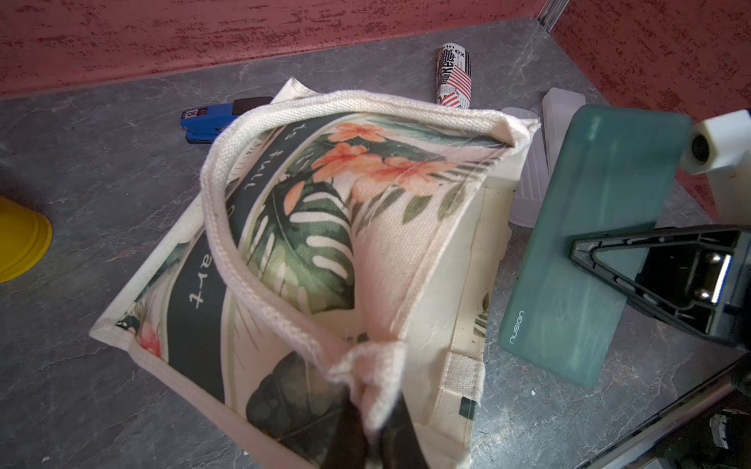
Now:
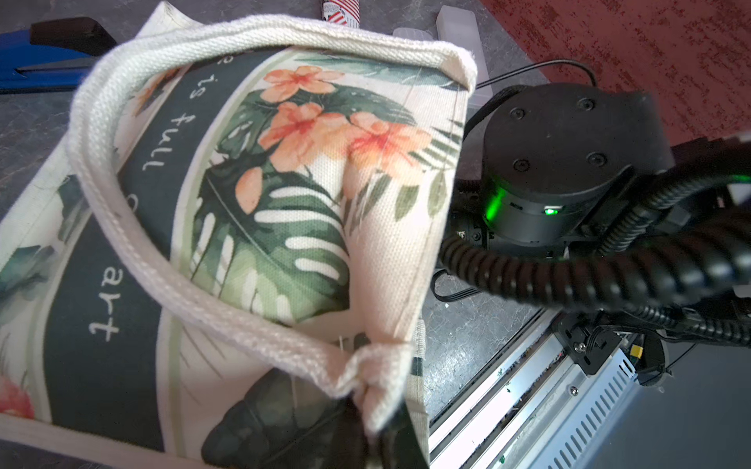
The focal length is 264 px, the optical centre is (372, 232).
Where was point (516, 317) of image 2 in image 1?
[612, 427]
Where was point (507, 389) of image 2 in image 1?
out of view
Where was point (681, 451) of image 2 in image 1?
out of view
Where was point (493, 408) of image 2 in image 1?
out of view
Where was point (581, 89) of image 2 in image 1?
moved
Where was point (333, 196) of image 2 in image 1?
moved
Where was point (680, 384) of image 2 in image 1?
out of view
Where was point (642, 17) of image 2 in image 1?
out of view
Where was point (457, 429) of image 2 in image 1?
out of view
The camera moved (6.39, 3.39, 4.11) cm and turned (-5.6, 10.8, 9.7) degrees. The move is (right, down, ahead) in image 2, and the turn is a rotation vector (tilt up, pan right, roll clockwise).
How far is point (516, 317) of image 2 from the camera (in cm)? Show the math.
Match in image 1: (612, 427)
Lens distortion: small, but non-square pixels can throw off triangulation
Depth ~ 34.3 cm
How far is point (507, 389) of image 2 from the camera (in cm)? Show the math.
Match in image 1: out of view, so can't triangulate
Depth ~ 31.1 cm
